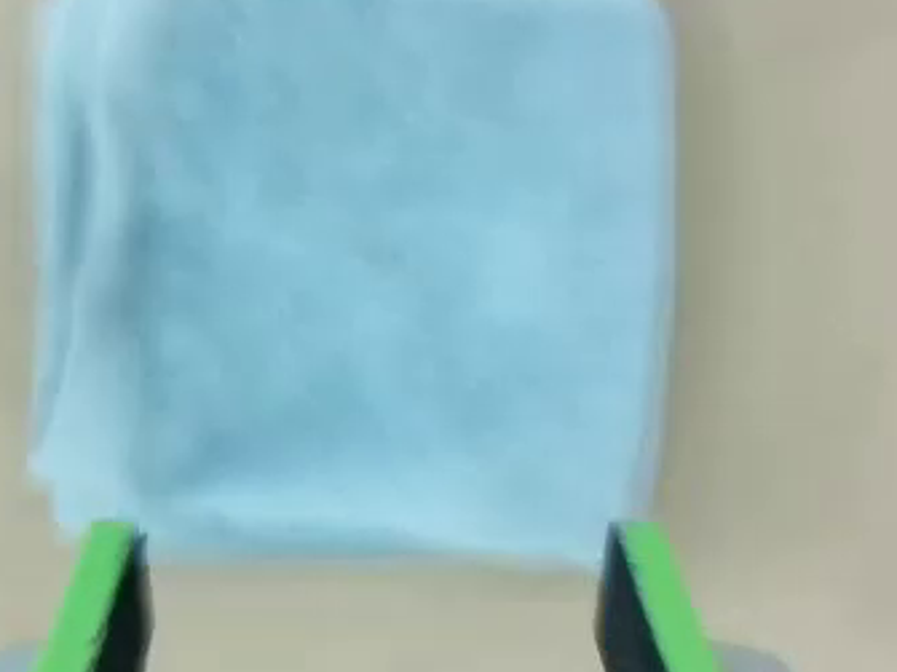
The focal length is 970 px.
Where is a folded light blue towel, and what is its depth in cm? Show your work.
Location: (362, 239)
Edge pixels: (38, 241), (676, 249)
Size in pixels = √((676 − 38)² + (249 − 241)²) = 638 px
True size ≈ 18.7 cm
Distance from the camera = focal length × true size / size in pixels = 970 × 18.7 / 638 = 28.4 cm
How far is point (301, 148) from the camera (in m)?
0.267
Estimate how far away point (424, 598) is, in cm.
29.6
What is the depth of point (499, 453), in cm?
27.0
